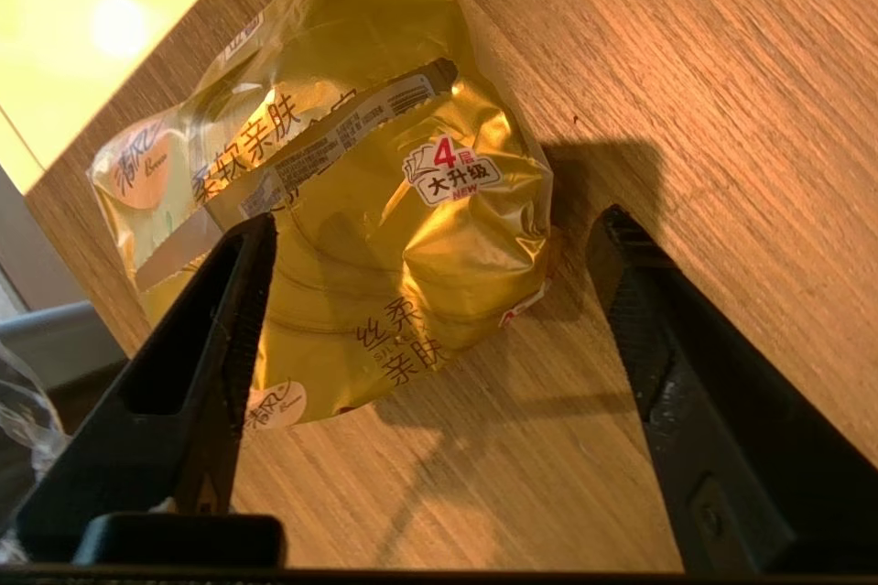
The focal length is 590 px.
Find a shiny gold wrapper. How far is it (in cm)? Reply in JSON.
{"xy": [401, 178], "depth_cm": 17.4}
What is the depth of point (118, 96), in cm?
26.3
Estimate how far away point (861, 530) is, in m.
0.063
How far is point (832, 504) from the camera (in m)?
0.066
